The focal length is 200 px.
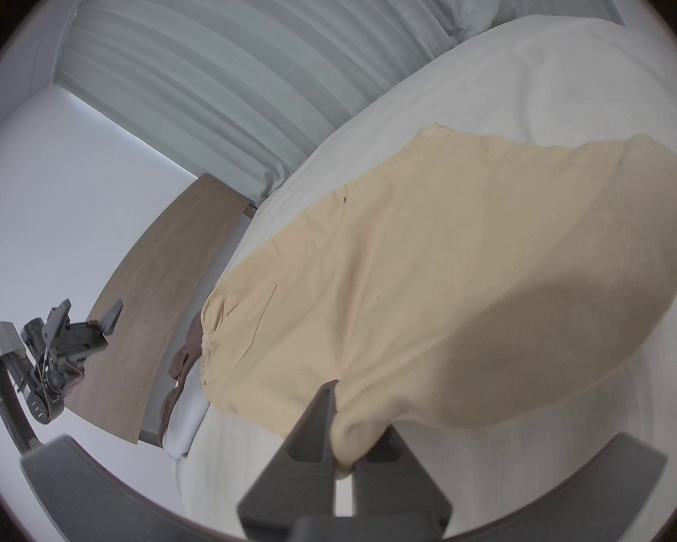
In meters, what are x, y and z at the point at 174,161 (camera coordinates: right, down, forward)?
(-1.110, -0.744, 1.041)

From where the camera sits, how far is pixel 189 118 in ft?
2.82

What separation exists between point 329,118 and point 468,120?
1002 mm

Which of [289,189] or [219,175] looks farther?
[219,175]

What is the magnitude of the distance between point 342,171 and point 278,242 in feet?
0.77

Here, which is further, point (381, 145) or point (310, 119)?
point (310, 119)

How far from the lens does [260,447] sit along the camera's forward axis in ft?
0.49

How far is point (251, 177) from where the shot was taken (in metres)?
1.17

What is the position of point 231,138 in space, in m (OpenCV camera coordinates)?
(-0.633, -0.789, 0.996)

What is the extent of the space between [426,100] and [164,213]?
1273mm

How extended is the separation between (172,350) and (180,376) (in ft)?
1.45

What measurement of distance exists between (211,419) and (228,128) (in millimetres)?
1352

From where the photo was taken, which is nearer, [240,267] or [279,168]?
[240,267]

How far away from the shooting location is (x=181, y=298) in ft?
2.67

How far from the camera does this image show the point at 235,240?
3.819 feet

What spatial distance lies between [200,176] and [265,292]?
1364 mm

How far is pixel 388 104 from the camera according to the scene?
1.686 feet

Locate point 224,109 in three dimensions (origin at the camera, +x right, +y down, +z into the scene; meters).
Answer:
(-0.633, -0.901, 0.855)

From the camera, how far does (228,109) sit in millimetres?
862

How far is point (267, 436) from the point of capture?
0.15m

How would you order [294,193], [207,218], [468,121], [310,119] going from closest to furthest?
1. [468,121]
2. [294,193]
3. [310,119]
4. [207,218]

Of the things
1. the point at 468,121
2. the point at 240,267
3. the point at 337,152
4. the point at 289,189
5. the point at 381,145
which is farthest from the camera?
the point at 289,189

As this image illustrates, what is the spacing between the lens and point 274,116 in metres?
0.91
